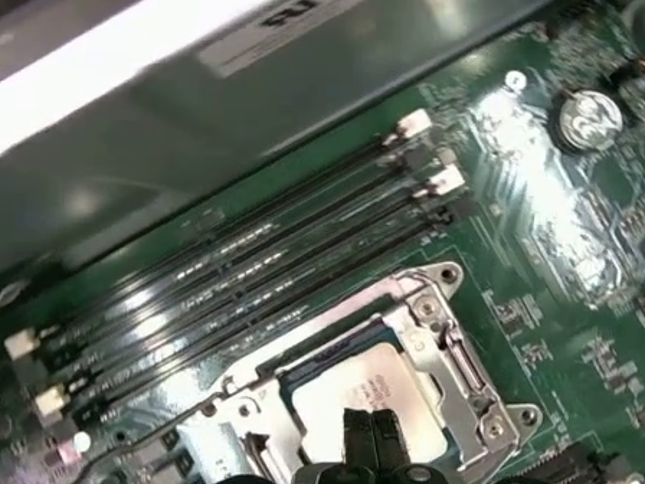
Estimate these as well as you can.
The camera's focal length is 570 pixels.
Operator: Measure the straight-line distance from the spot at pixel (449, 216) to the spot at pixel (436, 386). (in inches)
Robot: 2.2 inches
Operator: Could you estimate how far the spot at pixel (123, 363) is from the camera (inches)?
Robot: 7.8 inches
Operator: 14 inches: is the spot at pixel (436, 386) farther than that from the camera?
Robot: no
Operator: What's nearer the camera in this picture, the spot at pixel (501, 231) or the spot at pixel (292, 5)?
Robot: the spot at pixel (292, 5)
